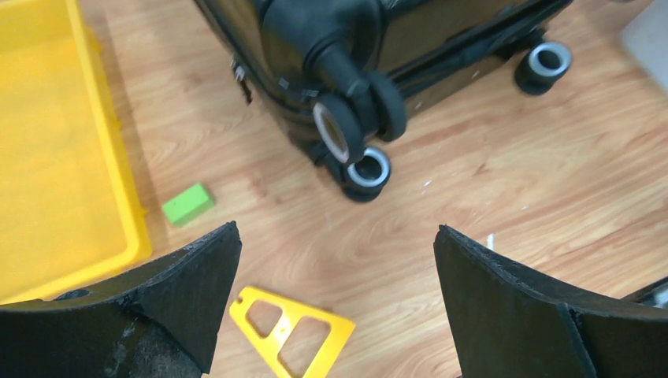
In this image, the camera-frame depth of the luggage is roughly 224 mm.
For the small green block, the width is 32 mm.
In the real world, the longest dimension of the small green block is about 51 mm.
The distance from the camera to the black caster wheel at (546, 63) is 439 mm.
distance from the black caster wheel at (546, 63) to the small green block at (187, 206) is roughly 482 mm
